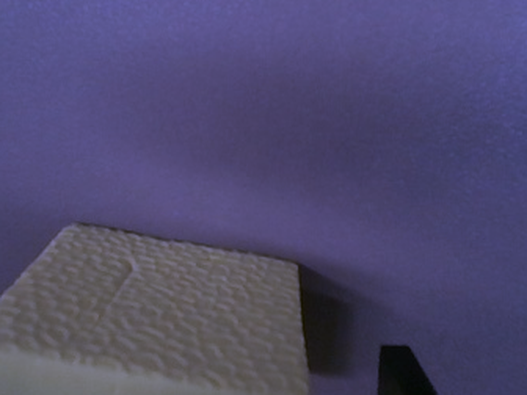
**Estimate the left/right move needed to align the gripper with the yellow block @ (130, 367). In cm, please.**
0.7 cm to the left

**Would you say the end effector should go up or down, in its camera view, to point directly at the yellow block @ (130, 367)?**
Up

